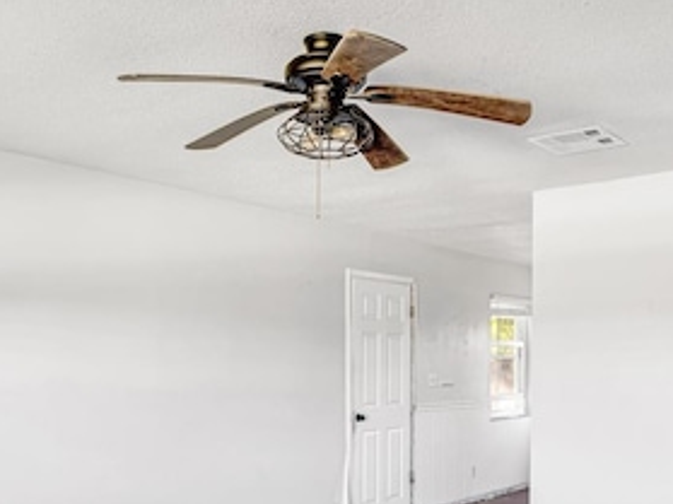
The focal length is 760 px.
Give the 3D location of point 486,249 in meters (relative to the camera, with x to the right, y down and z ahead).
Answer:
(1.41, 0.00, 7.06)

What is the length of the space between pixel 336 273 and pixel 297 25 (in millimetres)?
3544

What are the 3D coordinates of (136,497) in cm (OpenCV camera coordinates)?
(-117, 146, 437)

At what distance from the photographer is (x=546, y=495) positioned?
4.41m

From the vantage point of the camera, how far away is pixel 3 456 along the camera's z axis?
3850 millimetres

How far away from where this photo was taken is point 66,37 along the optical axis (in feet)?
8.56

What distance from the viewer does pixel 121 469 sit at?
4.33 meters

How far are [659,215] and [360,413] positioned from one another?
2778mm

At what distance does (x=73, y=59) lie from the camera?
2.80 m

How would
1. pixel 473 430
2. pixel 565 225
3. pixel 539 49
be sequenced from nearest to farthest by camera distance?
pixel 539 49 < pixel 565 225 < pixel 473 430

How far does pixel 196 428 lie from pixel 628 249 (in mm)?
2848

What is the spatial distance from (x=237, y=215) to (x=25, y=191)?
4.78 ft

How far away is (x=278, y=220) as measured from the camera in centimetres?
550

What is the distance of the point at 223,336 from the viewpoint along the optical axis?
5.00 meters

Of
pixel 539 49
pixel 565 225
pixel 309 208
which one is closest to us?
pixel 539 49

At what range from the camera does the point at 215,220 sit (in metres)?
5.06

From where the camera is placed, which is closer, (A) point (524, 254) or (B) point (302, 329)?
(B) point (302, 329)

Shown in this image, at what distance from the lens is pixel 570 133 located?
11.5 ft

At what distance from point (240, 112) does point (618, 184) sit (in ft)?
7.69

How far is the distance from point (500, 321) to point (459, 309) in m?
0.90

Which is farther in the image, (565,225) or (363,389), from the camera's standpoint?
(363,389)

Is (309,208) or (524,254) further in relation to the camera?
(524,254)

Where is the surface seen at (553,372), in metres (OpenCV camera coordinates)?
(1.33, 0.74, 4.50)
